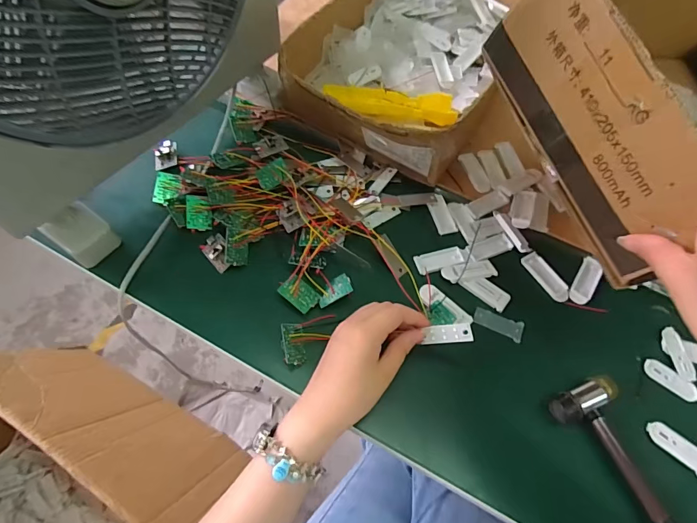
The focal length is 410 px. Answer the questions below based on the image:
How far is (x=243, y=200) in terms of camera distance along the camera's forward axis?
444mm

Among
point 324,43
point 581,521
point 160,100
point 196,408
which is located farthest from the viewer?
point 196,408

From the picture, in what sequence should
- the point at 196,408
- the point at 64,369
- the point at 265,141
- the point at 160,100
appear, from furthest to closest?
the point at 196,408 > the point at 64,369 > the point at 265,141 > the point at 160,100

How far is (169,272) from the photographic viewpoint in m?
0.402

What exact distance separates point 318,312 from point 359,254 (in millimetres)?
73

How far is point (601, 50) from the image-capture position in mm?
232

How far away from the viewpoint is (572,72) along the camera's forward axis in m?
0.252

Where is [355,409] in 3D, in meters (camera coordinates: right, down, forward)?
(0.005, 0.118, 0.324)

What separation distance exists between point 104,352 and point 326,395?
100.9 centimetres

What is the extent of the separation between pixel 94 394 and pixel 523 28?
78.3 centimetres

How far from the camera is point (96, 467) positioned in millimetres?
541

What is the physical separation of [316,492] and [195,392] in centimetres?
52.8

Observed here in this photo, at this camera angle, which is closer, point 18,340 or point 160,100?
point 160,100

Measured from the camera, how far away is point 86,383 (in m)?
0.703

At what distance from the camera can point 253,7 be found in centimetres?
46.6

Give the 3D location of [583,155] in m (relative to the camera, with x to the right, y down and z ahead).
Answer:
(0.150, -0.067, 0.260)

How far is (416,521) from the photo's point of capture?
472 mm

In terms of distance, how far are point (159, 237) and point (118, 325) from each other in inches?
34.44

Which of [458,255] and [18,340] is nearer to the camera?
[458,255]

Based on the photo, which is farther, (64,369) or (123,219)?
(64,369)

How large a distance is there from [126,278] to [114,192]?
0.098m

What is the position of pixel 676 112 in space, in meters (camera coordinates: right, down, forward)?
(0.165, -0.075, 0.205)

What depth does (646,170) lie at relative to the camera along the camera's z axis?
0.743ft
